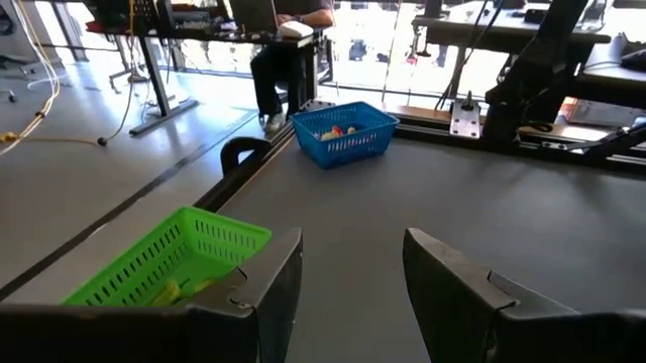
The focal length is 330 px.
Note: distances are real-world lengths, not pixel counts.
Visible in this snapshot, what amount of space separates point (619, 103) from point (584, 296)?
63.8 cm

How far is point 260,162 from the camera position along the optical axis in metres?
0.528

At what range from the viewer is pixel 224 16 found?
2284mm

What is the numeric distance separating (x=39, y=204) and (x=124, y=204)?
1.678ft

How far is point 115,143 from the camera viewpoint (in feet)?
8.290

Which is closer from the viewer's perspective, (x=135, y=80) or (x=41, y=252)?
(x=41, y=252)

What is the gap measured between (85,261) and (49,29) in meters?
3.983

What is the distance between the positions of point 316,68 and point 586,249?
2.085 meters

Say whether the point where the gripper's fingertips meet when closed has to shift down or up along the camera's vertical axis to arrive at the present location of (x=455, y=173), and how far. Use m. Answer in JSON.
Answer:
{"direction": "up", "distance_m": 0.036}

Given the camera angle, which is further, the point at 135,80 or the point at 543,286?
the point at 135,80

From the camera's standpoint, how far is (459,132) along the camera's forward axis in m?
0.580

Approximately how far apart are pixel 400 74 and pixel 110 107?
9.309 feet

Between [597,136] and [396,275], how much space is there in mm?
485

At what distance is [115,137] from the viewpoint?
2610 mm

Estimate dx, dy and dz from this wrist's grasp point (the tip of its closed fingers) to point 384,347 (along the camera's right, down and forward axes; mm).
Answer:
(40, 120, 168)

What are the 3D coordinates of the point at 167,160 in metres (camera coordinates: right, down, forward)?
(-1.124, -0.170, 2.302)

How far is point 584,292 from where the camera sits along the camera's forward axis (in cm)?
32.2

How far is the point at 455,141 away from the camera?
1.898ft

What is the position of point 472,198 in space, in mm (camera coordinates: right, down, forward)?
(204, 18, 454)

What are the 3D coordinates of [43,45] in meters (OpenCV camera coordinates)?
(-3.490, -1.722, 4.006)

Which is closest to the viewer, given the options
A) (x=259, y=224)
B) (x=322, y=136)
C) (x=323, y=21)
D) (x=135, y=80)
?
(x=259, y=224)

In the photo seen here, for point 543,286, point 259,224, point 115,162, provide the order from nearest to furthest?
point 543,286 → point 259,224 → point 115,162

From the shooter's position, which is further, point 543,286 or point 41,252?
point 41,252

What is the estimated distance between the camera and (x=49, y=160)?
7.602 ft

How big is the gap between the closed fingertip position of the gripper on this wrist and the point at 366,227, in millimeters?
300

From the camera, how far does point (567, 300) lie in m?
0.314

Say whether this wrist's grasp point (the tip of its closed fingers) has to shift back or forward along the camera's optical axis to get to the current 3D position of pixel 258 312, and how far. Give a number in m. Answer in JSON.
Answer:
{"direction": "back", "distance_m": 0.052}
